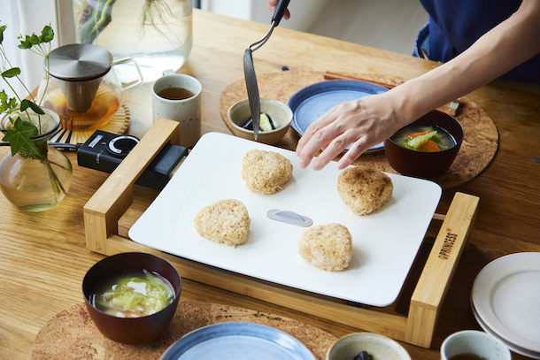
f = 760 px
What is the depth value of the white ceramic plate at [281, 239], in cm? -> 90.6
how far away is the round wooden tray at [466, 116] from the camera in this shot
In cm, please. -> 120.9
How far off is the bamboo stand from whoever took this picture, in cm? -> 88.2
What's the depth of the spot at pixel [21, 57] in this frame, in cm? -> 141.8
